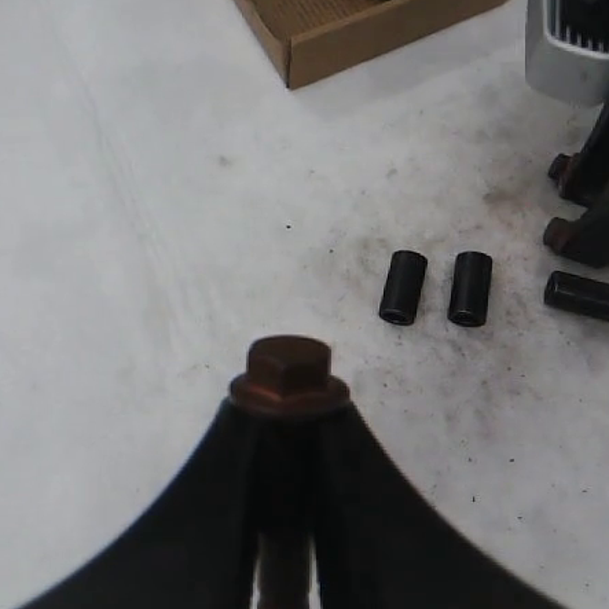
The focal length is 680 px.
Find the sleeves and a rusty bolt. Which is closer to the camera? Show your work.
Sleeves: at (404, 288), depth ≈ 32.9 cm
Rusty bolt: at (289, 367), depth ≈ 10.5 cm
Depths: 10.5 < 32.9
Closer to the camera: rusty bolt
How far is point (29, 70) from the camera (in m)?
0.411
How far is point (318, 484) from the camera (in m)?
0.103
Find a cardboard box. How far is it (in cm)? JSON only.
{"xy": [381, 17], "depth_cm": 37.8}
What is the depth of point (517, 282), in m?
0.345
